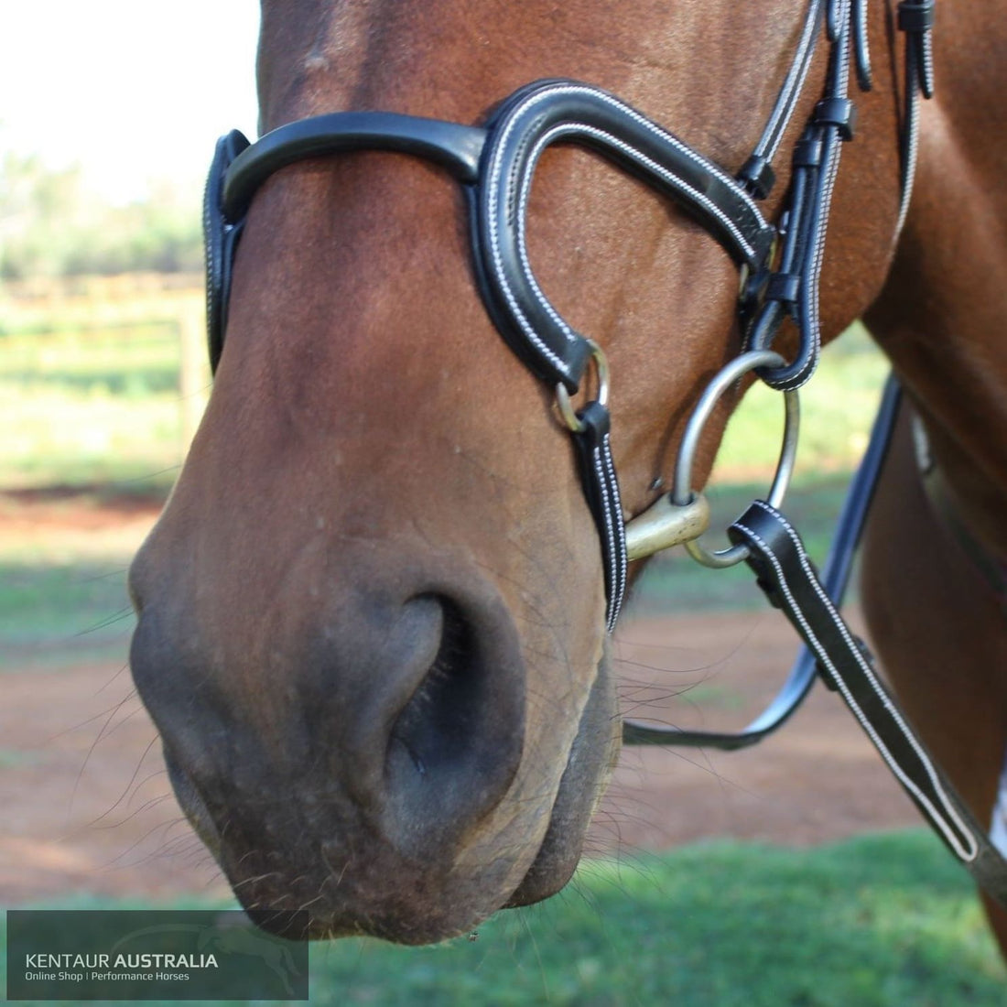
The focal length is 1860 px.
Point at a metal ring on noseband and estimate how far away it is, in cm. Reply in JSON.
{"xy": [696, 434], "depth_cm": 64.1}
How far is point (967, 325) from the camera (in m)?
0.772
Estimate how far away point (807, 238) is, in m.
0.660
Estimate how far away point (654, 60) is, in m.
0.623
